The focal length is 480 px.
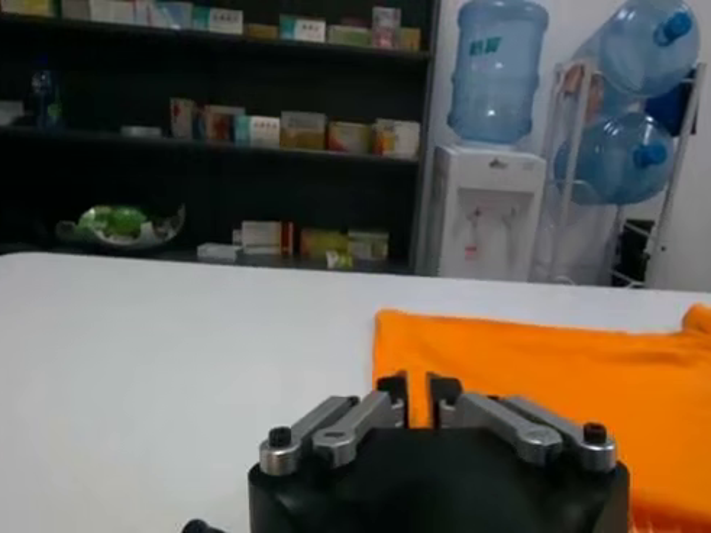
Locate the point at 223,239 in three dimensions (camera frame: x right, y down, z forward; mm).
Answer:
(-483, -99, 1810)

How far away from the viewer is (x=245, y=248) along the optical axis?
169.7 cm

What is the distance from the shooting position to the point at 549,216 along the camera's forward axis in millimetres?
1788

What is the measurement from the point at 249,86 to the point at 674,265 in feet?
5.881

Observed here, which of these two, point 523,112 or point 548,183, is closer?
point 523,112

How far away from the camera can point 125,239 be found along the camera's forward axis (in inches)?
61.19

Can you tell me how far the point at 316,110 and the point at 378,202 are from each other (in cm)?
38.8

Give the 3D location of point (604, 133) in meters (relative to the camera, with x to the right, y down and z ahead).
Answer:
(0.760, -0.405, 1.385)

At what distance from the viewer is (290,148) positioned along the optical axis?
157.5cm

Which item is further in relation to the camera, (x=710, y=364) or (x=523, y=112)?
(x=523, y=112)

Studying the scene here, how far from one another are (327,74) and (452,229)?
71.3 cm

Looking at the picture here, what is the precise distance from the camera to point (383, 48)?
149.8 cm

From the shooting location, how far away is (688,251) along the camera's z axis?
1818mm

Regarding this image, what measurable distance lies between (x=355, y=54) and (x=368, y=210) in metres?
0.539

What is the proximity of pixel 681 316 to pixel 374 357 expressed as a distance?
358 mm

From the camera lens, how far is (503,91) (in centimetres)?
138.4

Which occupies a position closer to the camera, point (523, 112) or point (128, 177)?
point (523, 112)

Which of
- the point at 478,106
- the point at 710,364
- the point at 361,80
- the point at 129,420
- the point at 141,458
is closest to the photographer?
the point at 141,458

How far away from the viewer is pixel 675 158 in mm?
1350

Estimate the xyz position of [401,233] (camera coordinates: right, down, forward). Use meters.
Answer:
(0.176, -0.122, 1.777)

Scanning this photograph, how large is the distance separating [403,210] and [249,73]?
712 mm

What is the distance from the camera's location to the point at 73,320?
1.402 feet

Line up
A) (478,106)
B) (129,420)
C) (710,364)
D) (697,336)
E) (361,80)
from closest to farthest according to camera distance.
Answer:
(129,420)
(710,364)
(697,336)
(478,106)
(361,80)
